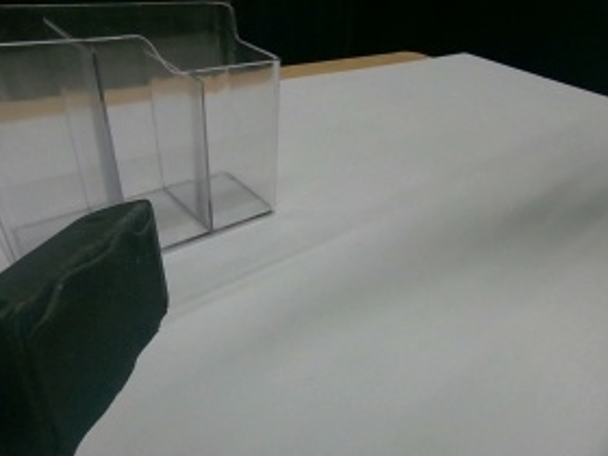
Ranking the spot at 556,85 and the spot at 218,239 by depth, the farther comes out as the spot at 556,85.
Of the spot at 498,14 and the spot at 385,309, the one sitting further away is the spot at 498,14.
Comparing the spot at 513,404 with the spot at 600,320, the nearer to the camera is the spot at 513,404.
